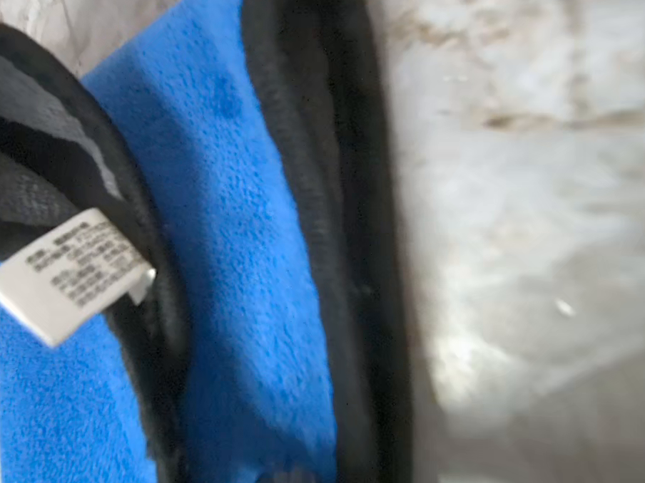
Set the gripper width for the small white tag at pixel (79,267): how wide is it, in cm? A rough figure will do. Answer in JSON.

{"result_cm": 2}

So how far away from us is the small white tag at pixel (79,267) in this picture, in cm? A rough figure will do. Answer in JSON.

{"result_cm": 9}

